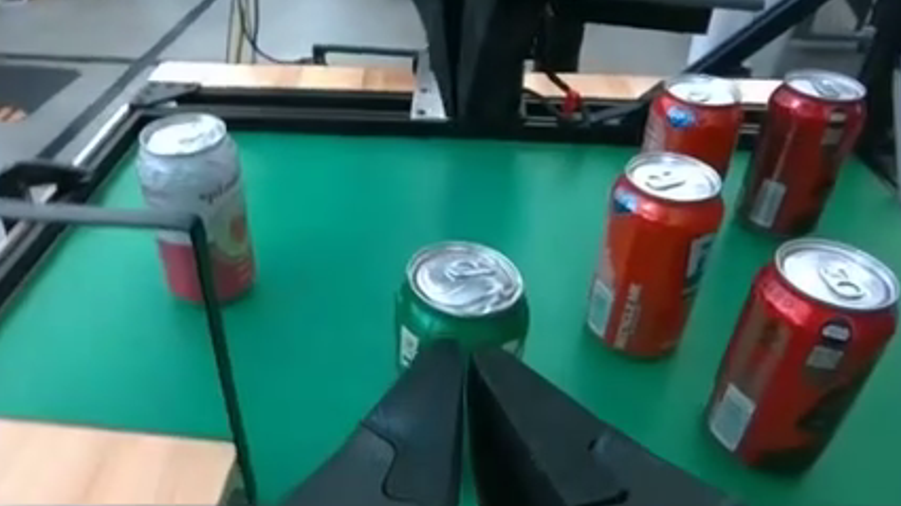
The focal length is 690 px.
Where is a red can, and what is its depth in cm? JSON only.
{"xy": [815, 327], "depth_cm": 31.6}
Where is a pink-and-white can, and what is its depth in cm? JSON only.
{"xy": [191, 176], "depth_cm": 42.4}
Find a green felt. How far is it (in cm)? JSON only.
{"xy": [92, 356], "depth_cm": 44.6}
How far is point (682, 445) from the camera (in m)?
0.392
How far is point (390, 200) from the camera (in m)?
0.595
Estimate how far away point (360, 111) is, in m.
0.698
